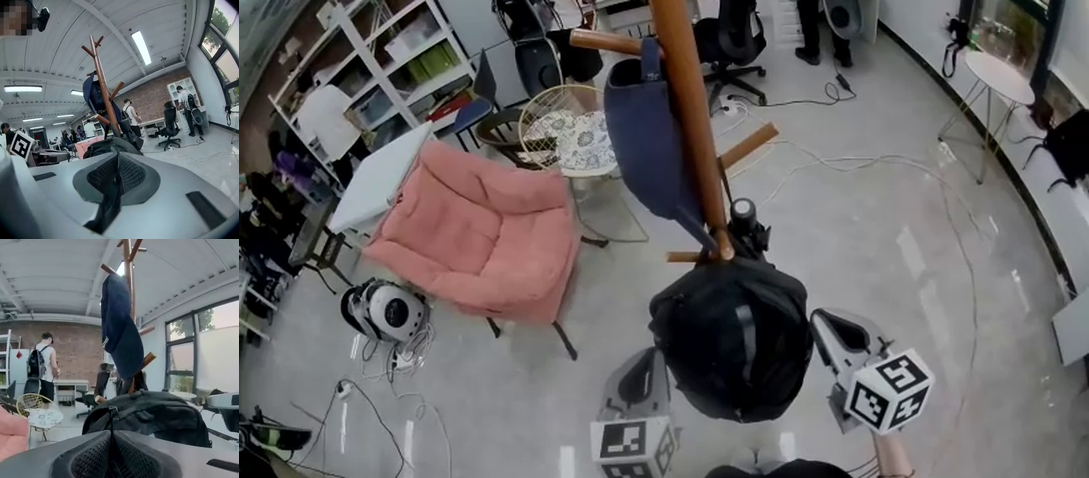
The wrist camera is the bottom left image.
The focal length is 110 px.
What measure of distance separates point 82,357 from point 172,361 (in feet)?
8.62

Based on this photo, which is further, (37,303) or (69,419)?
(37,303)

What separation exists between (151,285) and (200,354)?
1874 mm

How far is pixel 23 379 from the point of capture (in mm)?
1918

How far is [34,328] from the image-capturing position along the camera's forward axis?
103.69 inches

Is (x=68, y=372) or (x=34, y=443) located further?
(x=68, y=372)

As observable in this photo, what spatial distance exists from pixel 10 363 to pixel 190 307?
4.52 m

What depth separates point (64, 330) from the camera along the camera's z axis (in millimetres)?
3003

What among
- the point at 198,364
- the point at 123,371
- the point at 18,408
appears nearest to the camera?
the point at 123,371

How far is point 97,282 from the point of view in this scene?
190.8cm

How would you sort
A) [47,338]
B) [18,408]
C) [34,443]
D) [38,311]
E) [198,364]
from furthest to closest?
[38,311] → [198,364] → [47,338] → [34,443] → [18,408]

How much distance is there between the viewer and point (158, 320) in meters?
3.23

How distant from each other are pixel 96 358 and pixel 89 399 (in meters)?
1.72

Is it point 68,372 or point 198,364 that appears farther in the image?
point 68,372

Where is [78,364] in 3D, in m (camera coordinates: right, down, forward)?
(-1.243, 0.167, 3.055)

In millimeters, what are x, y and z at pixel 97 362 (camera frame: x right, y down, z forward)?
(-685, 102, 3322)

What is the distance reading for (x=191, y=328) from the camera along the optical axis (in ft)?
8.09

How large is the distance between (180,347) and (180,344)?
0.312 ft

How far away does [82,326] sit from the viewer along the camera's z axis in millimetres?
3237

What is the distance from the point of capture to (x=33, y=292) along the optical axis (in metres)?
1.96

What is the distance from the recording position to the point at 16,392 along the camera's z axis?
178.6cm

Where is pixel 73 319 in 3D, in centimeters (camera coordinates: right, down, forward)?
(-128.1, -117.2, 289.0)

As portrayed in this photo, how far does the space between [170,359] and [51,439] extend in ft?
10.91
